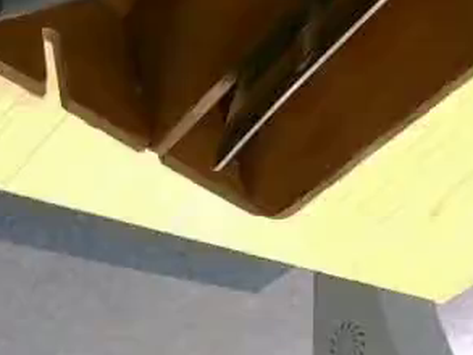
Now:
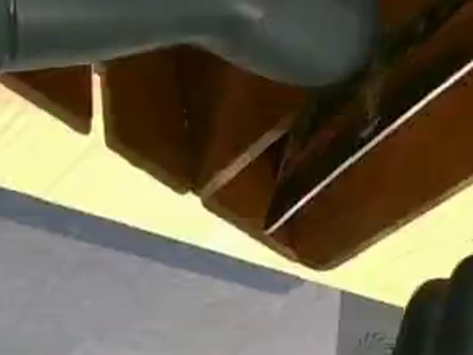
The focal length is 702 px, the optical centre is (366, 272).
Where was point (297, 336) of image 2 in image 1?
[274, 334]
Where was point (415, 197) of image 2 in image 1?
[362, 138]
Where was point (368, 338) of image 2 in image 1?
[344, 327]
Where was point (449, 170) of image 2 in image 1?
[392, 109]
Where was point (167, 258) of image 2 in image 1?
[137, 264]
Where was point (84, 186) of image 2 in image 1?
[44, 178]
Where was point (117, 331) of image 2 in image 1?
[91, 341]
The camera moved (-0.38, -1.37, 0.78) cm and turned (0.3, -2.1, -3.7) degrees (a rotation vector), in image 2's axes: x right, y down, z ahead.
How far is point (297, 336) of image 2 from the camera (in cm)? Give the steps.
In image 1: (274, 334)
Lens distortion: small
Without the rotation = (274, 334) rotated by (-0.3, 2.1, 3.7) degrees = (296, 332)
Disparity in y = 332 - 336 = -4 px, too small to triangulate
Depth ≈ 270.1 cm
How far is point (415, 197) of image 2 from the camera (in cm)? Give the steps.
In image 1: (362, 138)
Lens distortion: small
Without the rotation = (362, 138) rotated by (-0.3, 2.1, 3.7) degrees = (396, 143)
Disparity in y = 143 - 197 = -54 px
Pixels from centre = 143 - 272 = -129 px
Depth = (focal length * move down - pixels from centre * move ahead) / disparity = (702 * (-1.37) - (-129) * 0.78) / (-54) = (-961.74 - (-100.62)) / (-54) = -861.12 / (-54) = 15.9 cm
